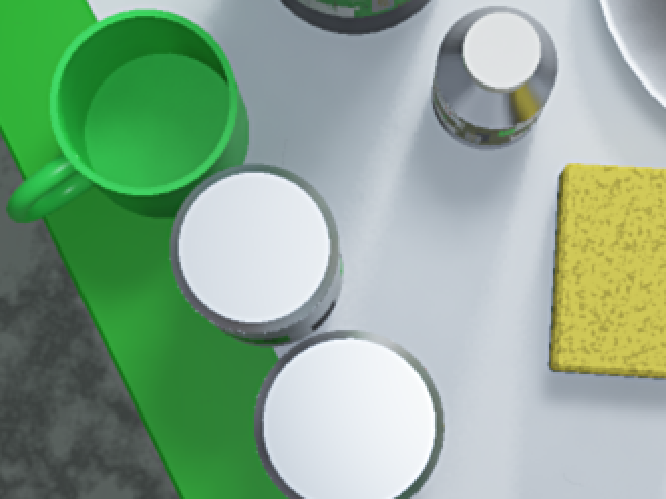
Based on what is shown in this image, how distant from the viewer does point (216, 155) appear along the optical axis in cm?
85.5

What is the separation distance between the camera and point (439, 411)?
2.704 ft

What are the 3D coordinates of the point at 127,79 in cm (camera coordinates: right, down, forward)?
(-9.2, -7.6, 94.3)

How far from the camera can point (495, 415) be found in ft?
3.053

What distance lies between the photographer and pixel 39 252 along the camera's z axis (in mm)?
1878

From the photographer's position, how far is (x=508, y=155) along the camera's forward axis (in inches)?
37.05

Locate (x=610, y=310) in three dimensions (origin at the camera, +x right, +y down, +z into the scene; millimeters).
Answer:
(116, 26, 903)

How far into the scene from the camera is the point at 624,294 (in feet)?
2.964

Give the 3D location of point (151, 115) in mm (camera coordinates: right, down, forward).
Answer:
(-81, -60, 942)

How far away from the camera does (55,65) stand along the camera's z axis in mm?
950

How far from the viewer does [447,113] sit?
35.31 inches

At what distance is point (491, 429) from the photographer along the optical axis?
0.930m
